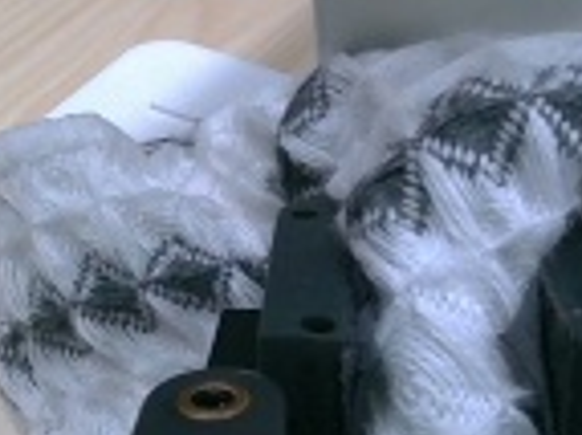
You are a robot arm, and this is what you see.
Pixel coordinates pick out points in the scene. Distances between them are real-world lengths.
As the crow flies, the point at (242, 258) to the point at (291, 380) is 47 millimetres.
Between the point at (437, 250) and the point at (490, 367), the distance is 13 millimetres.
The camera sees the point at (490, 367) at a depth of 83 millimetres.
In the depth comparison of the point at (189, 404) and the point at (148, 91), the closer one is the point at (189, 404).
